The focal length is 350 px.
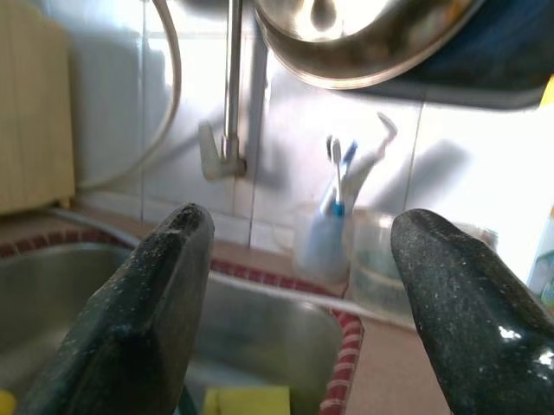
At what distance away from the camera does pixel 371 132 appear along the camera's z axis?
1.074ft

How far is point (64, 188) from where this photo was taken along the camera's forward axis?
0.539 metres

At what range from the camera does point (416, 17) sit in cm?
30.3

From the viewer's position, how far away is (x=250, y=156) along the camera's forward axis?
0.468 meters

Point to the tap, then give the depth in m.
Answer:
(227,104), 0.434 m

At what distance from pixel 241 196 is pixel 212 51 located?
199 mm

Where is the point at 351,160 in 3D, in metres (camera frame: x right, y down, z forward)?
(0.072, -0.043, 0.341)

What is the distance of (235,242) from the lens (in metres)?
0.498

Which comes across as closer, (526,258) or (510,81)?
(526,258)

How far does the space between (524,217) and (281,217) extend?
0.885 ft

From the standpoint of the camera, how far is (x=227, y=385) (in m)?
0.412

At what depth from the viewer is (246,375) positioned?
1.355 feet

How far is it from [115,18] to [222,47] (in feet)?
0.619

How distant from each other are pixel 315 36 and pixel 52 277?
429mm

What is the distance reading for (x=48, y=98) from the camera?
0.491 m

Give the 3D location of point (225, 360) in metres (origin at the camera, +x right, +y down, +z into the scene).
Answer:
(-0.065, 0.192, 0.424)

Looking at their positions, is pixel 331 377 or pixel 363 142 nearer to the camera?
pixel 331 377

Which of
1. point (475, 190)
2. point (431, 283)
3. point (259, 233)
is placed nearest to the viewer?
point (431, 283)
